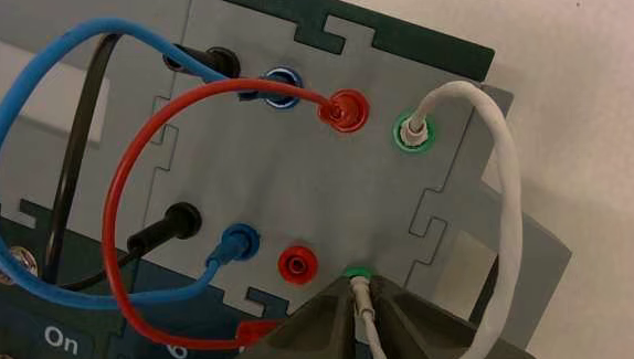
Compare the depth of point <246, 281> and point <435, 83>. Which is farther? Answer: Looks like point <246, 281>.
Point <352, 187> from point <373, 102>, distance? No need to be exact. Answer: Roughly 3 centimetres in a straight line.
Guess how far point <284, 112> is from the lens. No need to be exact. Answer: 16 centimetres or so.
I'd like the distance from the camera to point <342, 128>. No need to be exact. Answer: Point <342, 128> sits about 15 centimetres away.
How far into the scene is point <339, 177>, counting from the camera? No need to be exact. Answer: 16 centimetres, roughly.
Estimate the distance from the camera to point <352, 187>. No need to be exact. Answer: The depth is 16 centimetres.
